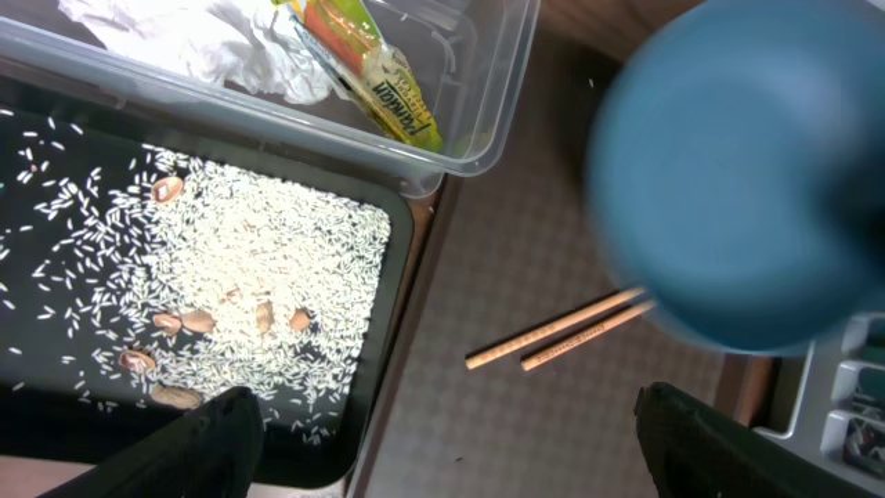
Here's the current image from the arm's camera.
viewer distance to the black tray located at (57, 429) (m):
0.258
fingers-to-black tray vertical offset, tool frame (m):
0.135 down
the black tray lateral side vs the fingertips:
left
